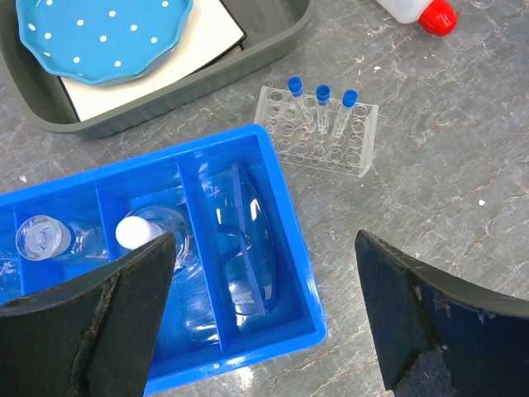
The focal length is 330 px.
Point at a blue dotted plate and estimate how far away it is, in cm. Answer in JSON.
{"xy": [92, 41], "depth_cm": 36.5}
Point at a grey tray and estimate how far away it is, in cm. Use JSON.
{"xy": [273, 24], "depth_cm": 41.7}
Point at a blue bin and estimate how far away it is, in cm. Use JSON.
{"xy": [171, 175], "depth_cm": 33.5}
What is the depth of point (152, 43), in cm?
36.1
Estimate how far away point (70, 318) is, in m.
0.071
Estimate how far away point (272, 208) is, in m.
0.346
